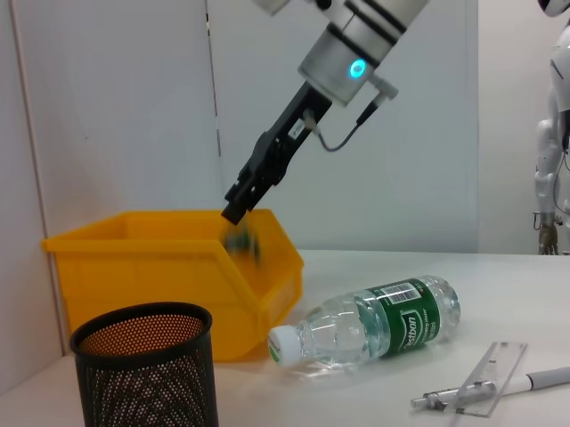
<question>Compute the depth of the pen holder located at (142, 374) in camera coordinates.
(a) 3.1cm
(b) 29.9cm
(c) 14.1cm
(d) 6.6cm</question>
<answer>(b) 29.9cm</answer>
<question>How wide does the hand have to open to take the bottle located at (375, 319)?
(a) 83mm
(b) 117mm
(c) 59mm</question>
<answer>(c) 59mm</answer>
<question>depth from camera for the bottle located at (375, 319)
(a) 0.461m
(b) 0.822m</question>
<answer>(a) 0.461m</answer>
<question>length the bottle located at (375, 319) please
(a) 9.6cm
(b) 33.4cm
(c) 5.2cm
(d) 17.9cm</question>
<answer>(d) 17.9cm</answer>
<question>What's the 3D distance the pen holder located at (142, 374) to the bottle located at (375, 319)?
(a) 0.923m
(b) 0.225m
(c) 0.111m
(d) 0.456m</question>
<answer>(b) 0.225m</answer>
